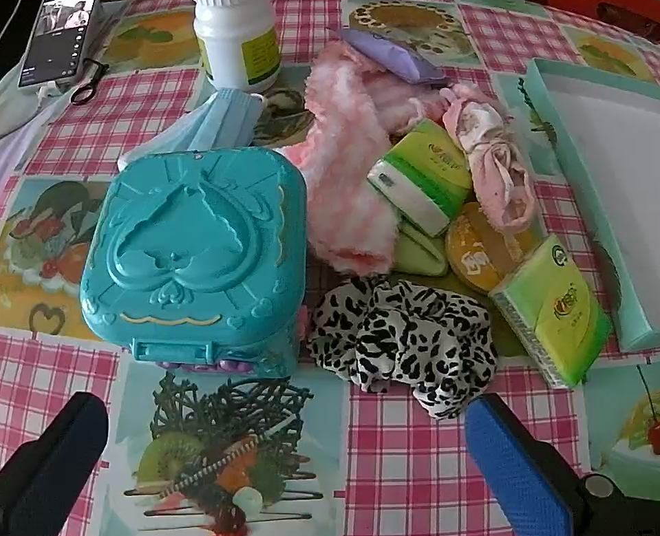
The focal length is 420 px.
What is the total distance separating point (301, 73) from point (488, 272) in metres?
0.217

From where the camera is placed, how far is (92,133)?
10.98 inches

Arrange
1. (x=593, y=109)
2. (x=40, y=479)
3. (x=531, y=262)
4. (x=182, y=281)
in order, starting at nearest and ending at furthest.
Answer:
(x=40, y=479) < (x=182, y=281) < (x=531, y=262) < (x=593, y=109)

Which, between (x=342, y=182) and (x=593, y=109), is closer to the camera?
(x=342, y=182)

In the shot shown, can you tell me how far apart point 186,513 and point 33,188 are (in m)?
0.246

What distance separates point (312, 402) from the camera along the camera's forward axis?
0.195 m

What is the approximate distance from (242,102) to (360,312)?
0.521 feet

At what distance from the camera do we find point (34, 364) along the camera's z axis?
0.638 ft

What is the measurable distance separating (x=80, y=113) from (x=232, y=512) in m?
0.324

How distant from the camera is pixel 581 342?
0.179 meters

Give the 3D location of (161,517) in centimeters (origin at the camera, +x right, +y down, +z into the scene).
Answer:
(-7.6, 11.7, 16.1)

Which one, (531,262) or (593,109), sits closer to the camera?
(531,262)

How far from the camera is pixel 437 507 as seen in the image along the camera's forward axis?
166 mm

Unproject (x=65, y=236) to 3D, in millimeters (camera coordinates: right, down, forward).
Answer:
(-168, -21, 232)

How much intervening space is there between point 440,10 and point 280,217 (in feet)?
1.165

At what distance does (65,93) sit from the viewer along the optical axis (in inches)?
12.30

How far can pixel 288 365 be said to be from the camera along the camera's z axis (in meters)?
0.176

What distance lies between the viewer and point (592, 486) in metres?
0.066

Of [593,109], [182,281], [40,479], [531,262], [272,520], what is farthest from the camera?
[593,109]

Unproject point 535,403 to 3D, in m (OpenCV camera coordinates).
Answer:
(0.107, 0.068, 0.190)

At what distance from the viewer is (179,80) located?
314 millimetres

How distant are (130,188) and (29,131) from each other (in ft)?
0.808

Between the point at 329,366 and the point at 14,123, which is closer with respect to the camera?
the point at 329,366
